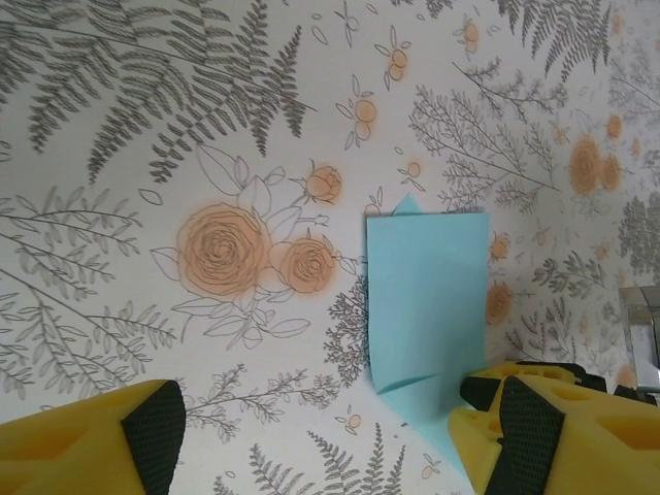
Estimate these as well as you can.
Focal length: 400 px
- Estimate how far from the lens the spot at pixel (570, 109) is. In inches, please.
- 11.8 inches
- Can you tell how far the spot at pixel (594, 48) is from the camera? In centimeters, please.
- 30.9 centimeters
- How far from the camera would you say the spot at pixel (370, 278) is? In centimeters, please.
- 21.2 centimeters
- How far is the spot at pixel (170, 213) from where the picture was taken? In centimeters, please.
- 15.9 centimeters
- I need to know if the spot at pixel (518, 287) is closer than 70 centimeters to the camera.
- yes
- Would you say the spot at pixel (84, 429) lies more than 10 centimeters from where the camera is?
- no
